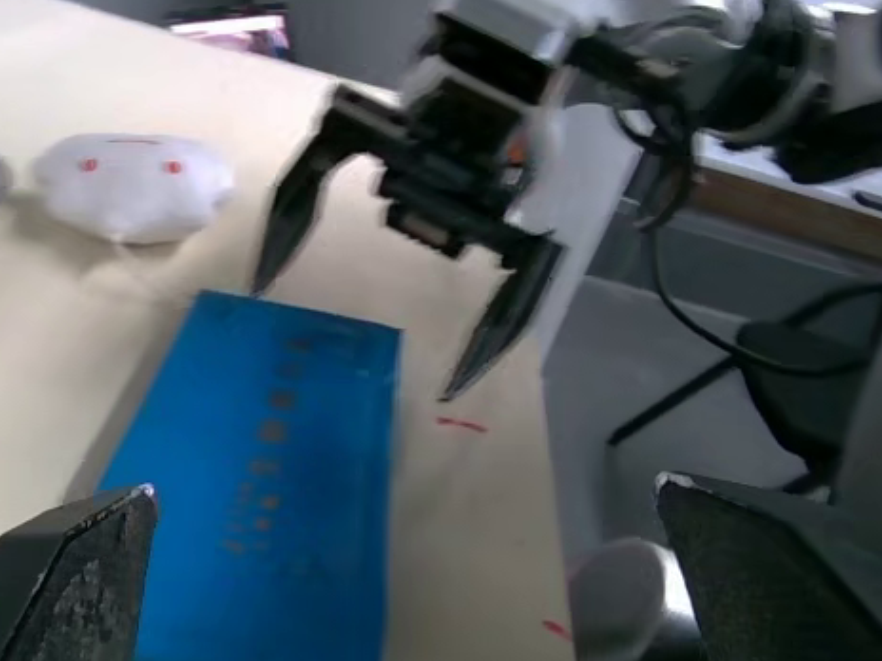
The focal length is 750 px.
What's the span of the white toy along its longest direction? 3.6 in
